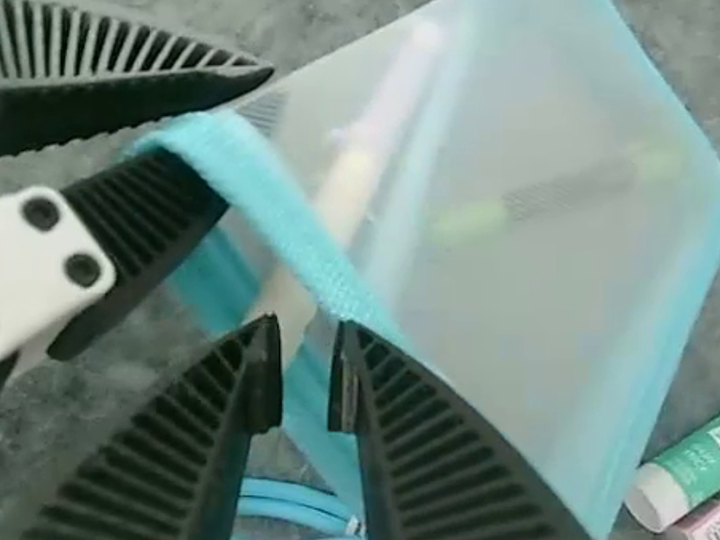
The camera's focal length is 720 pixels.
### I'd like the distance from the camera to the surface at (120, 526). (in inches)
Roughly 3.3 in.

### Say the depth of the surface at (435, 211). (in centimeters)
Roughly 25.5 cm.

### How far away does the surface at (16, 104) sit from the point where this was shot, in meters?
Roughly 0.126 m.

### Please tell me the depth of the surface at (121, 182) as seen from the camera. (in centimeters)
Roughly 12.4 cm.

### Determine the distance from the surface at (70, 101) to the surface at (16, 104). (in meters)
Roughly 0.010 m.

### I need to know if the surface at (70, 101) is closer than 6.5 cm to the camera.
No.

